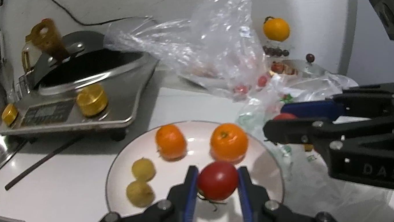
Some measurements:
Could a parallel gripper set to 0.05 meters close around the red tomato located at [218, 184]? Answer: yes
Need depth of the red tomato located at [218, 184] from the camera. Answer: 103 millimeters
